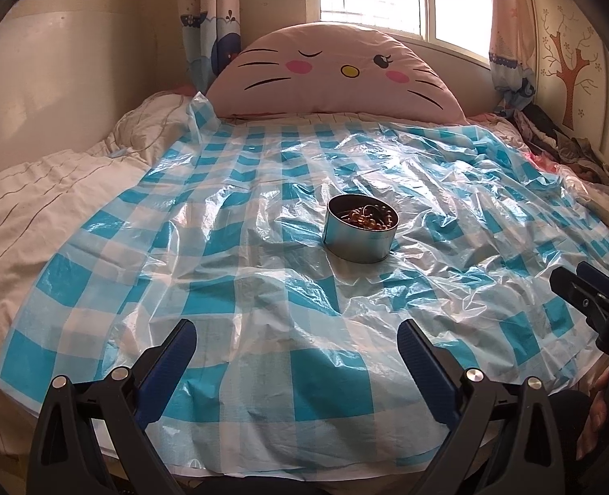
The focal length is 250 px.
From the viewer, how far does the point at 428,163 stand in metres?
0.57

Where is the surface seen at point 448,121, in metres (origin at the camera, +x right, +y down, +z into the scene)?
(0.612, -0.533, 0.826)

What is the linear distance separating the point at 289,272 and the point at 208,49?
38.45 inches

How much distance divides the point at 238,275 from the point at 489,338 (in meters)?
0.28

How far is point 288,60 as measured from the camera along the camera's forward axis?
765mm

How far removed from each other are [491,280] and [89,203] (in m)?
0.57

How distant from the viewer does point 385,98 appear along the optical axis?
2.688ft

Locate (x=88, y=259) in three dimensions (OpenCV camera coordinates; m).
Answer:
(-0.252, 0.013, 0.210)

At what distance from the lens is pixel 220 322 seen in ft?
0.72

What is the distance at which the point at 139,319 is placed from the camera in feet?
0.66

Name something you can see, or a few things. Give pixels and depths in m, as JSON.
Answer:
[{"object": "blue-and-white checked plastic sheet", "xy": [257, 296], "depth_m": 0.241}, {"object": "round metal tin", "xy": [360, 228], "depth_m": 0.285}, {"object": "large pink cat-face cushion", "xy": [334, 73], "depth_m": 0.789}]

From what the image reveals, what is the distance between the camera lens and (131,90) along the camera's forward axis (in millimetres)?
708

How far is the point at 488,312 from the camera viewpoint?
8.29 inches

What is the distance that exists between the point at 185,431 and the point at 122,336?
10.2 cm

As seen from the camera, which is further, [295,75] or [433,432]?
[295,75]

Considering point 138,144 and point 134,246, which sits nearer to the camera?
point 134,246

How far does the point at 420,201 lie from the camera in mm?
398

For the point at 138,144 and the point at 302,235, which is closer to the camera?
the point at 302,235
